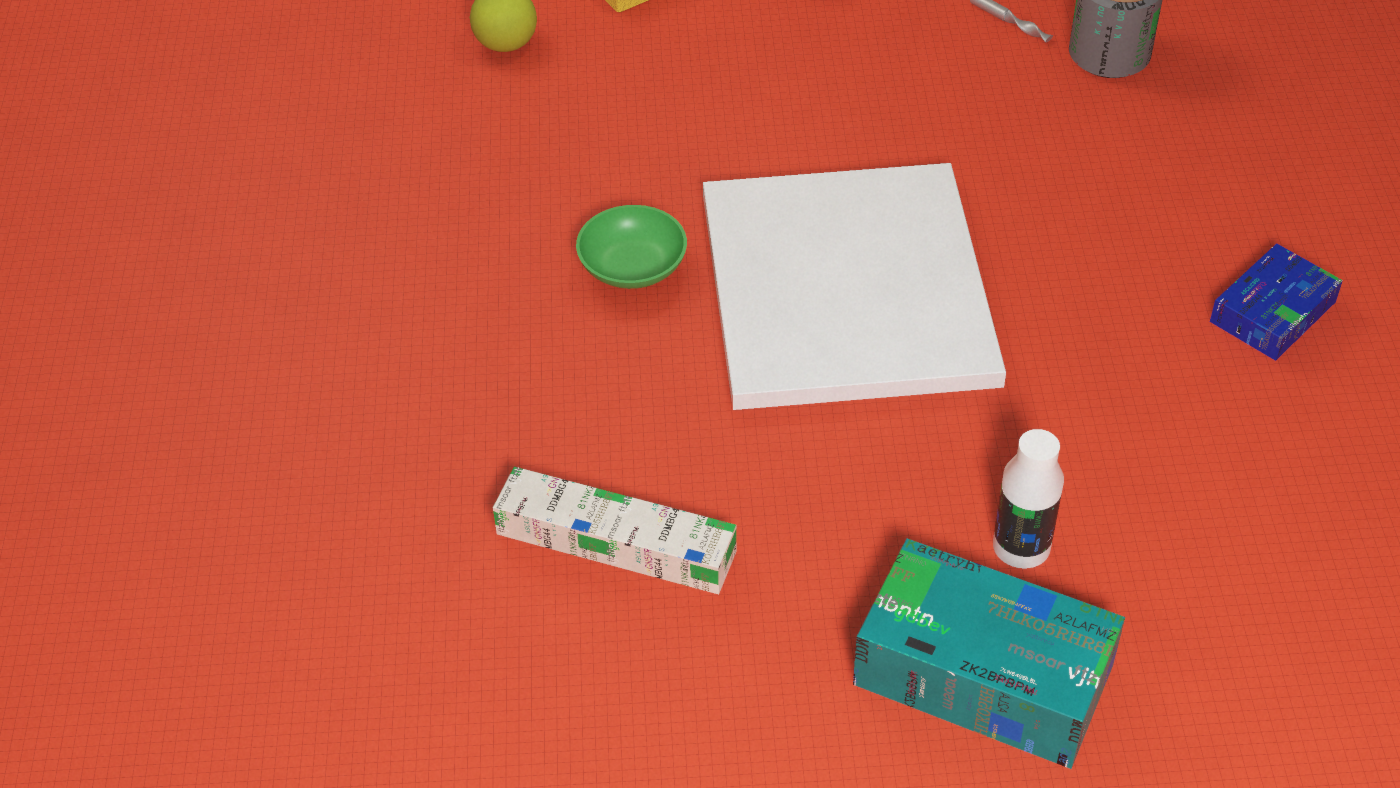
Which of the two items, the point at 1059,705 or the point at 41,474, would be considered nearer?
the point at 1059,705

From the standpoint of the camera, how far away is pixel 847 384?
1.645 m

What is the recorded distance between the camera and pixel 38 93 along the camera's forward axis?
6.356ft

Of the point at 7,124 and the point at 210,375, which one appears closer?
the point at 210,375

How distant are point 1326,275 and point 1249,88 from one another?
0.924ft

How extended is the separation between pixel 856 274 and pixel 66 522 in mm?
689

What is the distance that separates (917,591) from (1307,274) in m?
0.508

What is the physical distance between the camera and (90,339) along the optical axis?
172.1 centimetres

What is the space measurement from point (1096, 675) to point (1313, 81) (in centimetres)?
78.3

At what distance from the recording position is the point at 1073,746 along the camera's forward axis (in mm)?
1404

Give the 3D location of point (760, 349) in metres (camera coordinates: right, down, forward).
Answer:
(0.051, -0.037, 1.672)

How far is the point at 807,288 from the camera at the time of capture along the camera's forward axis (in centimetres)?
171.8

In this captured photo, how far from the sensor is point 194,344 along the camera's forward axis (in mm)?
1715

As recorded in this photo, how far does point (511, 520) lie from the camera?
155.2 cm

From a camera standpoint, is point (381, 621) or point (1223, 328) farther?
point (1223, 328)

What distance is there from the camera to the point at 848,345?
5.490ft

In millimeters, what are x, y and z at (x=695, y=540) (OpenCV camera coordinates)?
(-3, 112, 1522)
